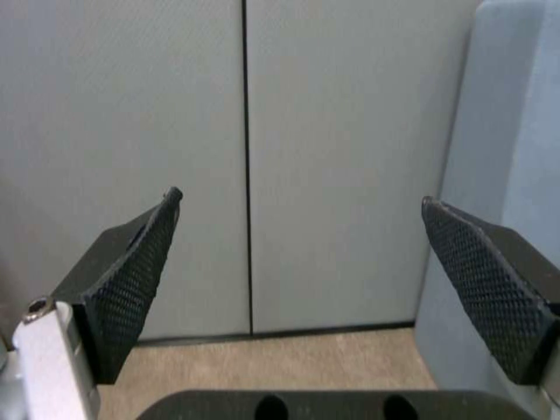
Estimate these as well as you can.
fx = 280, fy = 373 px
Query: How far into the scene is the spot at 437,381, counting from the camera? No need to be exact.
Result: 61 centimeters.
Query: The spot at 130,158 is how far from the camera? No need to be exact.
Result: 54 centimeters.
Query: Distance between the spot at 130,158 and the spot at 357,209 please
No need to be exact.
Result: 46 centimeters.
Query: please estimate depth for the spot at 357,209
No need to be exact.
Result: 62 centimeters.
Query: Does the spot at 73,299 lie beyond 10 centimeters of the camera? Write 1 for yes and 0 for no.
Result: 0
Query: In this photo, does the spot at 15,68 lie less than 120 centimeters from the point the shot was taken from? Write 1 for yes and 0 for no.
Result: 1
